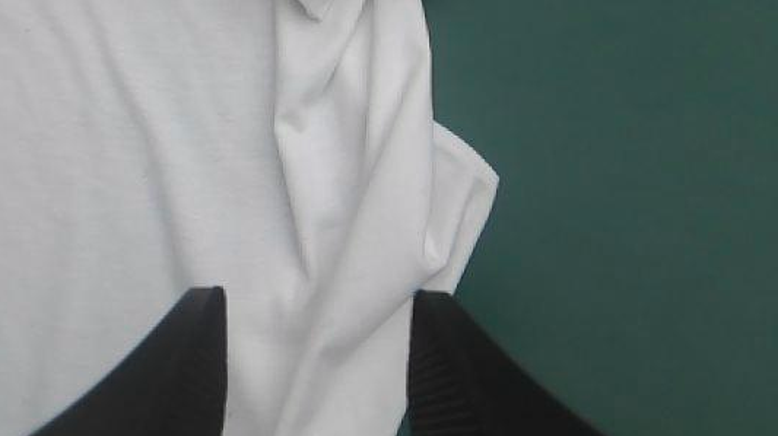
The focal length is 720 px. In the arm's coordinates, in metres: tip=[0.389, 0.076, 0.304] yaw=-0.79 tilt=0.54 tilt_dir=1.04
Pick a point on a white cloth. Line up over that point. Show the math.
White cloth: pixel (121, 101)
Where the gripper would land: (380, 293)
Gap right in the picture ~ -0.130 m
Gap up in the picture ~ 0.092 m
Picture right, in the arm's axes = (cos(yaw), sin(yaw)) = (cos(-0.79), sin(-0.79)) = (0.704, -0.710)
Picture up, in the arm's axes = (-sin(yaw), cos(yaw)) = (0.710, 0.704)
Move = gap right * picture right + gap up * picture up = -0.130 * (0.704, -0.710) + 0.092 * (0.710, 0.704) = (-0.026, 0.157) m
Goal = tip + move = (0.389, 0.076) + (-0.026, 0.157) = (0.363, 0.233) m
Length of the move = sqrt((-0.026)**2 + 0.157**2) = 0.159 m
Lined up to begin with (within 0.02 m)? 0.159 >= 0.02, so no
